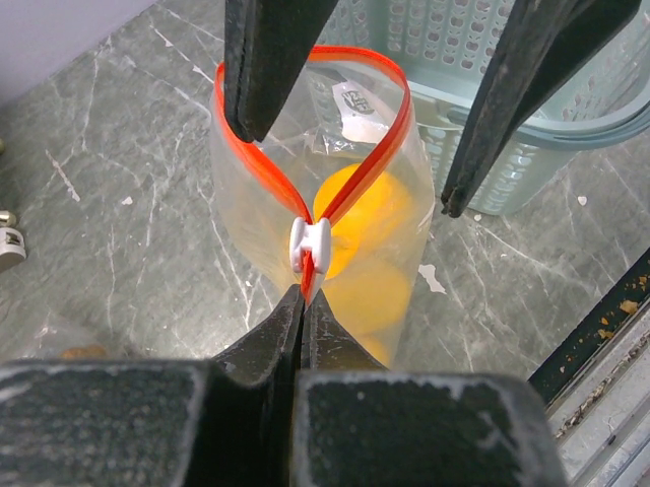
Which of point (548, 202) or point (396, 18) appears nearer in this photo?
point (548, 202)

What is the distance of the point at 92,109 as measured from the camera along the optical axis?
53.2 cm

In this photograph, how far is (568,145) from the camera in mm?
244

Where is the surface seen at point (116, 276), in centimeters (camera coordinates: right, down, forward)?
(-22.9, 3.3, 43.5)

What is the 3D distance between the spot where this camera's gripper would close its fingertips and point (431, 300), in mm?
258

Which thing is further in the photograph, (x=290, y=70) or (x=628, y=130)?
(x=628, y=130)

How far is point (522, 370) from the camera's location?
0.35 m

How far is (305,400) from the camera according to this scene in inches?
1.29

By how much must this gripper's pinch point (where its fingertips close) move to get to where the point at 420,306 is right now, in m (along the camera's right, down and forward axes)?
(0.092, 0.040, 0.233)

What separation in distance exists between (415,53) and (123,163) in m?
0.38

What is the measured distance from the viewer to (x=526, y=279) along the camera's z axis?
38.0cm

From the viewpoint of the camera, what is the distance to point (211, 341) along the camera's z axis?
0.40 meters

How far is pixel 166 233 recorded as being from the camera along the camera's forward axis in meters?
0.45

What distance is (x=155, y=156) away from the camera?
1.605 feet

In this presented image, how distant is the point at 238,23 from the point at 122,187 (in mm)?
450

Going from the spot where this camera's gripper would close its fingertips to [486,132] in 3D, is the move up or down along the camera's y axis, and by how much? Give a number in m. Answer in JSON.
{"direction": "up", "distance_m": 0.041}

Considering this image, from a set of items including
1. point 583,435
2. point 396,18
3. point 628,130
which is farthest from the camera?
point 396,18

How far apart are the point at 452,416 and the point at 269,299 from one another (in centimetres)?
38.1

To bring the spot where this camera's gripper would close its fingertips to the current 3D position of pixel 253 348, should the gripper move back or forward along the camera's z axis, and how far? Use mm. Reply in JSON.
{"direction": "back", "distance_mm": 62}

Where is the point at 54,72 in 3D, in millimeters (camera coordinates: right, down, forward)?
(-390, -252, 568)

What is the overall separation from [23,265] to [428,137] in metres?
0.47

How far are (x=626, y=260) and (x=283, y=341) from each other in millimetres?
411

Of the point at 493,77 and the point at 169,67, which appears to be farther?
the point at 169,67

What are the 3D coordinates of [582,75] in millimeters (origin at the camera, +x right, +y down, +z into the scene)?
(248, -164, 377)

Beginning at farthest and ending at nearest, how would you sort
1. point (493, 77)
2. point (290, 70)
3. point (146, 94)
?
point (146, 94) → point (290, 70) → point (493, 77)

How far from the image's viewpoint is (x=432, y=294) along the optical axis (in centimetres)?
38.6

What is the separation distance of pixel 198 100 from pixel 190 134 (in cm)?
5.3
